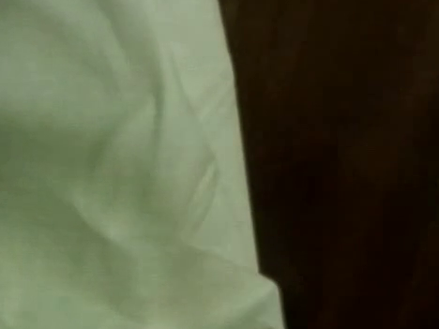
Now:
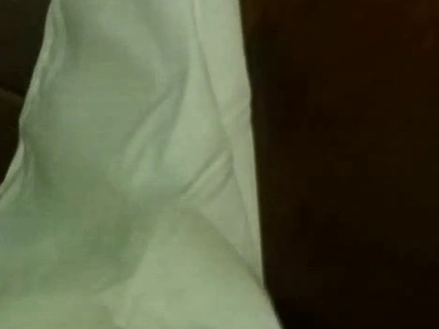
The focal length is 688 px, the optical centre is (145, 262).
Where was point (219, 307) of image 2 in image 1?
moved
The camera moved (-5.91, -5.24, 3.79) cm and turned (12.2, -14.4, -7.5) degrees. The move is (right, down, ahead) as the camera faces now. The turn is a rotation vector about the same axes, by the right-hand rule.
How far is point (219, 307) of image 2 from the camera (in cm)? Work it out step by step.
Same point in image 1: it moved, so can't triangulate
Depth ≈ 14.8 cm
